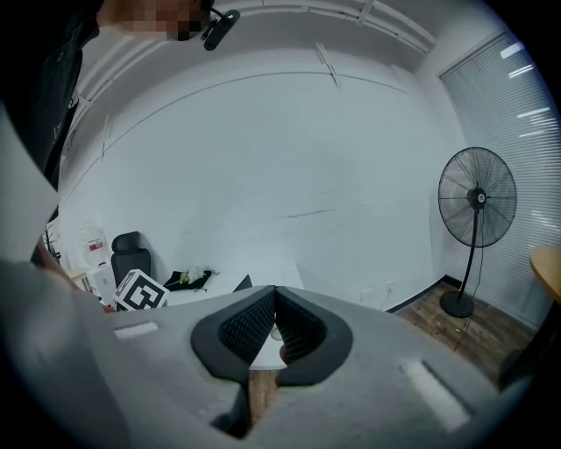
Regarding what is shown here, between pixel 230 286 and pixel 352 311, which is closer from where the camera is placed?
pixel 352 311

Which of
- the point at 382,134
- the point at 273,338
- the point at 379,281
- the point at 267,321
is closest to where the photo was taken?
the point at 267,321

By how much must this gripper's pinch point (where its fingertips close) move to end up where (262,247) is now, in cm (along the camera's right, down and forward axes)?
(-9.1, 10.5, 70.8)

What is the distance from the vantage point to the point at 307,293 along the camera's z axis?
0.093 m

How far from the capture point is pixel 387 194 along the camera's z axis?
2.564 feet

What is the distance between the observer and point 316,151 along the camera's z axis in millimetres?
751

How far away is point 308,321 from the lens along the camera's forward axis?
0.069 m

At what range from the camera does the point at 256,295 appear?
0.091m

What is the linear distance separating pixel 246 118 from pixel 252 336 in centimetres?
100.8

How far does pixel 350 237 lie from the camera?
81.2 cm

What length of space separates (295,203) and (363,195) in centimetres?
46.2

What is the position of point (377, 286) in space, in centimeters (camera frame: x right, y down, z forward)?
(79.8, 51.5, 86.2)

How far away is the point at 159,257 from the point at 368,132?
6.008 ft

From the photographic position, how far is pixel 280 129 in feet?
2.404

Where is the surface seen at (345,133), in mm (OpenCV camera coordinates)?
(452, -594, 736)

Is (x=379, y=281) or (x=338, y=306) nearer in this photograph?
(x=338, y=306)

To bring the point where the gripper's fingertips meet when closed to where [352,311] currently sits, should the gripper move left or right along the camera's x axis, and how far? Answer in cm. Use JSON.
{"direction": "right", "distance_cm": 5.1}

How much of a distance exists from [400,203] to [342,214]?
20.48 inches

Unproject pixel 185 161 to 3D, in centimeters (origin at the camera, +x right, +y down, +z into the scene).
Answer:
(-62.7, -41.0, 74.5)

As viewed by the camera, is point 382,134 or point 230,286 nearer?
point 230,286

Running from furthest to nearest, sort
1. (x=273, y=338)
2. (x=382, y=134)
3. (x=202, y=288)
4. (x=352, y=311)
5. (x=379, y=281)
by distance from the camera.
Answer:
(x=379, y=281)
(x=382, y=134)
(x=202, y=288)
(x=273, y=338)
(x=352, y=311)

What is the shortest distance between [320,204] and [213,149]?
765 millimetres

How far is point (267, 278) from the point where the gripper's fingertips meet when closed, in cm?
64.5

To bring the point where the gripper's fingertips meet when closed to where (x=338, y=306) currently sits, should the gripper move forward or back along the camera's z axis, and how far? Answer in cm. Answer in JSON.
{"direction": "back", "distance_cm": 3.4}

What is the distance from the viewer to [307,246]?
0.816 meters

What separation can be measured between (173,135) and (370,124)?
56.69 inches

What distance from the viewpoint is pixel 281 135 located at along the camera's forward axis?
738 millimetres
